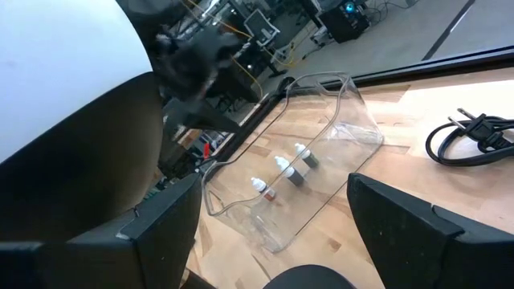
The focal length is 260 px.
- How far sideways must you move the gripper to be aligned with the white cap at (x=258, y=183)? Report lengths in centimetres. Count right as positive.
= -0.8
- Distance of the white cap at (x=258, y=183) from the lens? Report lengths in centimetres.
= 44.7
